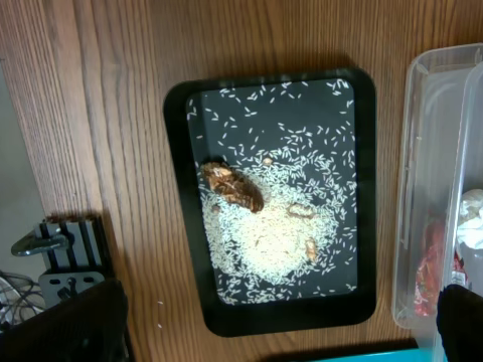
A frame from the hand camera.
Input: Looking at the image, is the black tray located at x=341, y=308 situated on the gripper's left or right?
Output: right
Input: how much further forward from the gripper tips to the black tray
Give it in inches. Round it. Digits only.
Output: 9
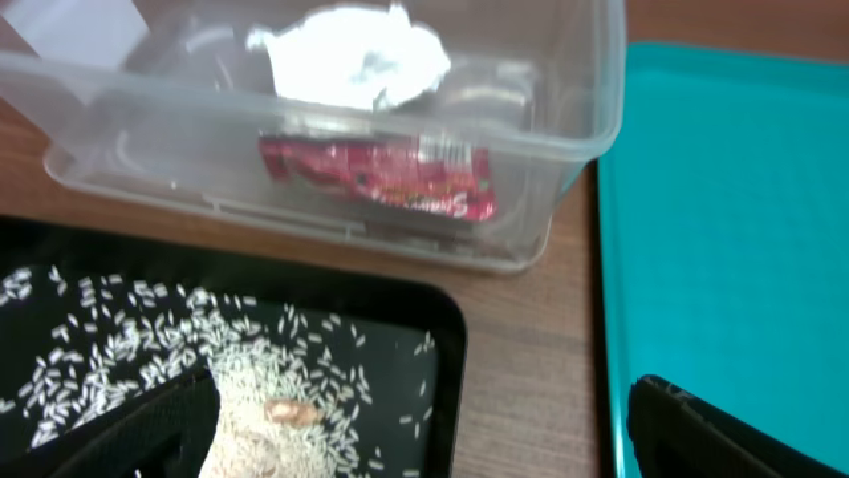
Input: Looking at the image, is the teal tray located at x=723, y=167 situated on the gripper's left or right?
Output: right
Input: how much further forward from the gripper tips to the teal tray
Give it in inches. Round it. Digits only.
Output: 9
